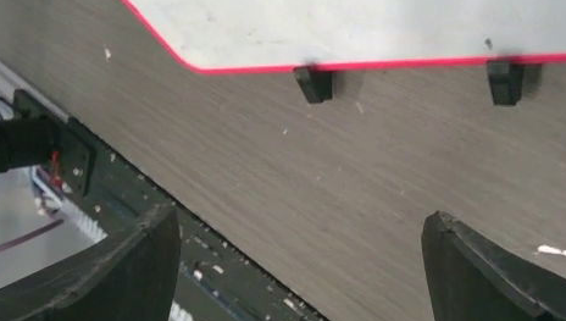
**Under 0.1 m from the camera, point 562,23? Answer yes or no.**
no

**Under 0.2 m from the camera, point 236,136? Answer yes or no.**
no

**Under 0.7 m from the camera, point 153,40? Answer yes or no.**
yes

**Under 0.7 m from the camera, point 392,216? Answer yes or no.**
yes

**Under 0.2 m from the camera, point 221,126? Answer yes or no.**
no

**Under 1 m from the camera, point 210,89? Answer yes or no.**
yes

